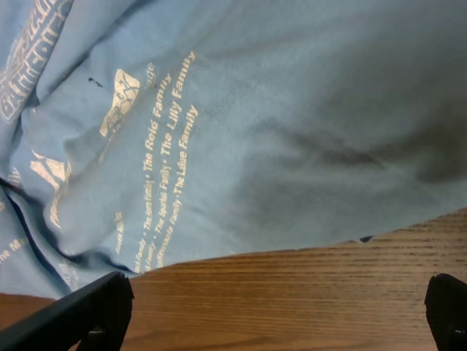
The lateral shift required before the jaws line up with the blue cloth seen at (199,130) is 1.5 inches left.
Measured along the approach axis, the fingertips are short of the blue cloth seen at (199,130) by 2.9 inches.
